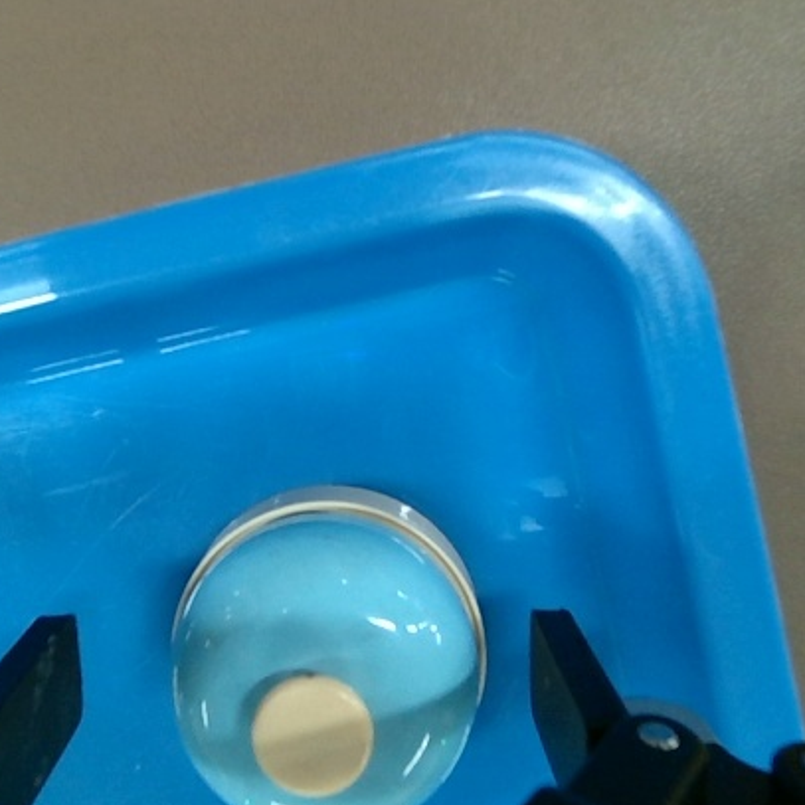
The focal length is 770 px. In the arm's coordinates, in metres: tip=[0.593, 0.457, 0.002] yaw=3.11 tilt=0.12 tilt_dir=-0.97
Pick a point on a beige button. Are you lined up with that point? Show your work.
Beige button: pixel (313, 724)
Spot straight below the gripper: (304, 625)
Gap right in the picture ~ 0.006 m
Gap up in the picture ~ -0.003 m
Picture right, in the arm's axes = (cos(yaw), sin(yaw)) = (cos(3.11), sin(3.11)) = (-1.000, 0.032)
Picture up, in the arm's axes = (-sin(yaw), cos(yaw)) = (-0.032, -1.000)
Move = gap right * picture right + gap up * picture up = 0.006 * (-1.000, 0.032) + (-0.003) * (-0.032, -1.000) = (-0.006, 0.003) m
New position = tip + move = (0.593, 0.457) + (-0.006, 0.003) = (0.587, 0.460) m
Length of the move = sqrt((-0.006)**2 + 0.003**2) = 0.007 m
Lined up (within 0.02 m)? 0.007 < 0.02, so yes
